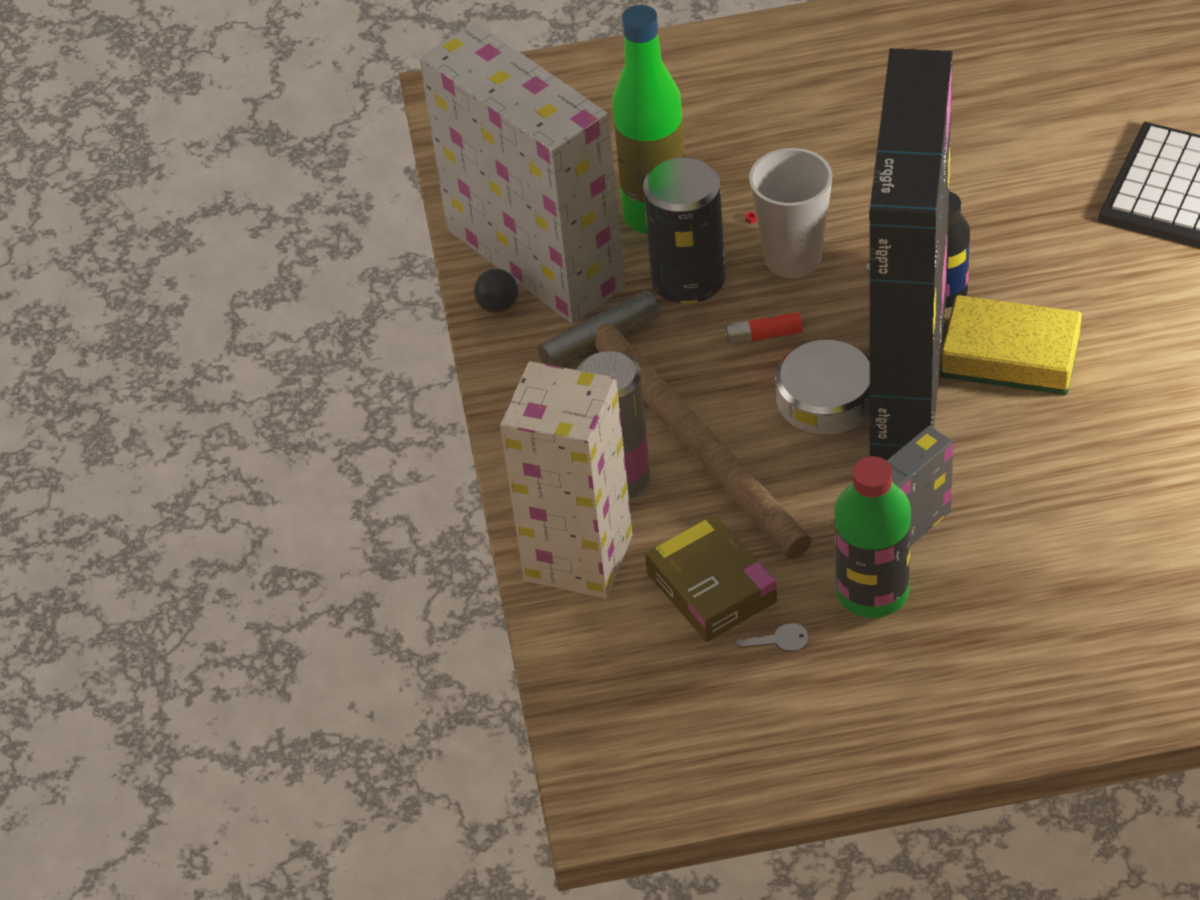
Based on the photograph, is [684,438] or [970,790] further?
[684,438]

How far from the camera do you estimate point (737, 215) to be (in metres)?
2.509

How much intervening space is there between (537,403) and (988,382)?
1.461 ft

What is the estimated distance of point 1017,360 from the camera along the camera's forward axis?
2324mm

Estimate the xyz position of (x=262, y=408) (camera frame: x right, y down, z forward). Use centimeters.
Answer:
(-40.8, -5.0, 333.8)

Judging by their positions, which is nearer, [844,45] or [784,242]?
[784,242]

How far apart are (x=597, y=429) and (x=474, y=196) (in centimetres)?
41.0

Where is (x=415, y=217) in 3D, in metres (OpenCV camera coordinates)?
(-0.236, -0.298, 3.536)

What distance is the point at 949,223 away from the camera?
7.705ft

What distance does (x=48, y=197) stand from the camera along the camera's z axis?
11.852 feet

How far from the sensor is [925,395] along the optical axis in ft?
7.305

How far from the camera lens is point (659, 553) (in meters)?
2.222

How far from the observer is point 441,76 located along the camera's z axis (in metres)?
2.356

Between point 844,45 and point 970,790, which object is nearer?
point 970,790

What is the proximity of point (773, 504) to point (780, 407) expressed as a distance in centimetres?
11.8

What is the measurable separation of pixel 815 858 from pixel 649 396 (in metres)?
0.723

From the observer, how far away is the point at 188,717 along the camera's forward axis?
3043 mm

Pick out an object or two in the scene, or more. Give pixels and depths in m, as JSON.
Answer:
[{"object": "cup", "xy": [791, 209], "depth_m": 2.374}]
